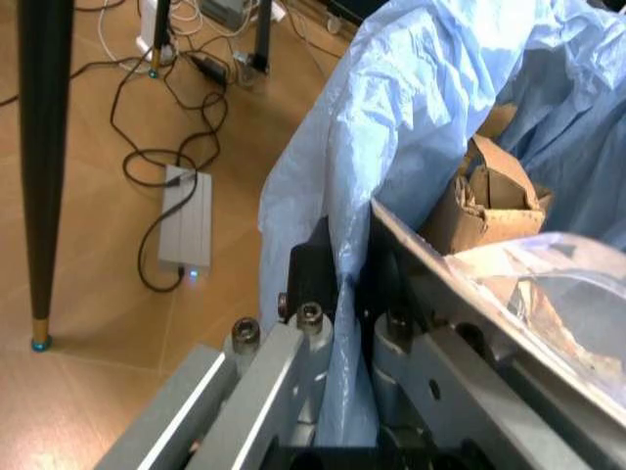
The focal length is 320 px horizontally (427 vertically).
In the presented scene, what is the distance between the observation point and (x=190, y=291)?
32.60 inches

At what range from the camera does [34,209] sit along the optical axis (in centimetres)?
42.9

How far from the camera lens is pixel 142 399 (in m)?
0.681

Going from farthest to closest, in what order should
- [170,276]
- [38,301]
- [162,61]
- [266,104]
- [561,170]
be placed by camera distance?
[266,104]
[162,61]
[170,276]
[38,301]
[561,170]

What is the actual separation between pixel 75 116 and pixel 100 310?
1.534 feet

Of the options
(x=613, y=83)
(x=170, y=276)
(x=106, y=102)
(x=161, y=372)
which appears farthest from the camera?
(x=106, y=102)

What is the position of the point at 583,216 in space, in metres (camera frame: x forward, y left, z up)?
(0.170, -0.149, 0.010)

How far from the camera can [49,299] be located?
56.4 cm

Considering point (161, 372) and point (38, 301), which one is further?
point (161, 372)

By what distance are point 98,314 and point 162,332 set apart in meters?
0.140

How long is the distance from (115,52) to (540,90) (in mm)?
1257

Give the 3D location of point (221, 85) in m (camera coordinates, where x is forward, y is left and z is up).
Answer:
(1.221, 0.341, 0.448)

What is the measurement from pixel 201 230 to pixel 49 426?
44.3 centimetres

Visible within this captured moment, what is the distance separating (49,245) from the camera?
1.571 feet

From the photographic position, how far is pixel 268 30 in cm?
132.0

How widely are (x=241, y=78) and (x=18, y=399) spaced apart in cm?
102.3

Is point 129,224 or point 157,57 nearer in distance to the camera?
point 129,224

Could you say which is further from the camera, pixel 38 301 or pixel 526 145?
pixel 38 301

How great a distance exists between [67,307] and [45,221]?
322 mm

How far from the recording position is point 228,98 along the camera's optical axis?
3.968 feet

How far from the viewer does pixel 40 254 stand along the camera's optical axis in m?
0.484

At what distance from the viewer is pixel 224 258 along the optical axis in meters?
0.914

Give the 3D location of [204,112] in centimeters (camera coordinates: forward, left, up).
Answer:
(112.5, 37.4, 34.2)
